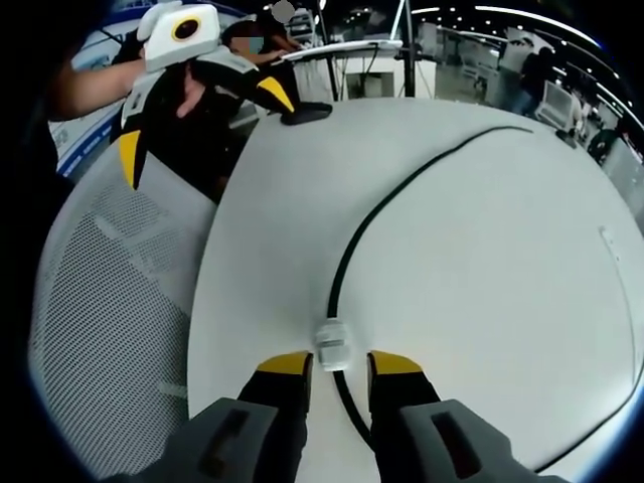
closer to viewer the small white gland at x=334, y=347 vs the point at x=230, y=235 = small white gland at x=334, y=347
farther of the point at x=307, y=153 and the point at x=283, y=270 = point at x=307, y=153
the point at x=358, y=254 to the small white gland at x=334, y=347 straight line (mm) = 80
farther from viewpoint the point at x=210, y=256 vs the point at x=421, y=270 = point at x=210, y=256
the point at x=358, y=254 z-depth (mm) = 170
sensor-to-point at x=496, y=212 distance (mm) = 174
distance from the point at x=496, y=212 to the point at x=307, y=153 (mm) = 249
